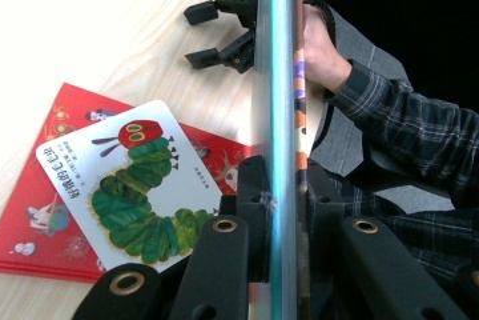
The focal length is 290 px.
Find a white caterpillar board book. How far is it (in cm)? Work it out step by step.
Pixel: (136, 194)
Edge pixels: (77, 223), (195, 151)
Size in pixels = √((195 - 77)² + (223 - 151)²) = 138 px
Real size ≈ 12.8 cm
Depth = focal length × real size / size in pixels = 290 × 12.8 / 138 = 26.9 cm
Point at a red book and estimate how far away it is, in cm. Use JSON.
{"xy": [21, 226], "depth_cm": 24.0}
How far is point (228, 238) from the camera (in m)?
0.068
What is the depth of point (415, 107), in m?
0.403
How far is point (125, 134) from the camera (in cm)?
28.6
